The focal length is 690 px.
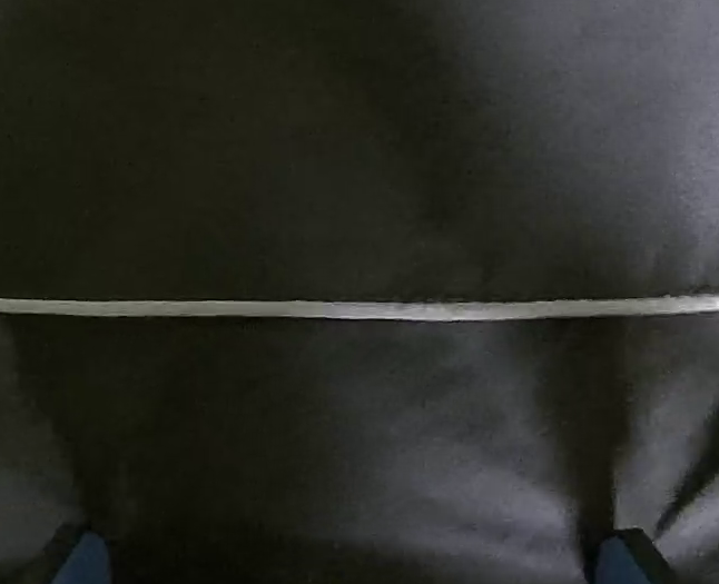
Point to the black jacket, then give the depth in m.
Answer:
(315, 142), 0.111 m

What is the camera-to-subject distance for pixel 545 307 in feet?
0.367

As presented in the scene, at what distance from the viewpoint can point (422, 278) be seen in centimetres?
11.2

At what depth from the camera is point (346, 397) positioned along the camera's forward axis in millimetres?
112

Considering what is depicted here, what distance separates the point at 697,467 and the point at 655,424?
13 mm

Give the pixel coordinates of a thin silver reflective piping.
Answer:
(248, 306)

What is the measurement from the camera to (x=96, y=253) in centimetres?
11.2

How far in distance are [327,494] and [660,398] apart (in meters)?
0.061

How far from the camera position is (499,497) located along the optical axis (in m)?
0.112

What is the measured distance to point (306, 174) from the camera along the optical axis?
0.366 feet

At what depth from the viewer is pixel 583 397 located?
0.369 ft

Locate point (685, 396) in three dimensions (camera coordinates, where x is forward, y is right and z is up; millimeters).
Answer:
(112, 59, -18)

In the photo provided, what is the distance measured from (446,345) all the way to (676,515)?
0.178ft

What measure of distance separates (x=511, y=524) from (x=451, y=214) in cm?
5.4

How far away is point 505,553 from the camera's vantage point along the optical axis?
11.1 cm

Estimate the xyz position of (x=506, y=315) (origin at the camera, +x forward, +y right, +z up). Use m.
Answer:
(0.112, 0.025, -0.004)
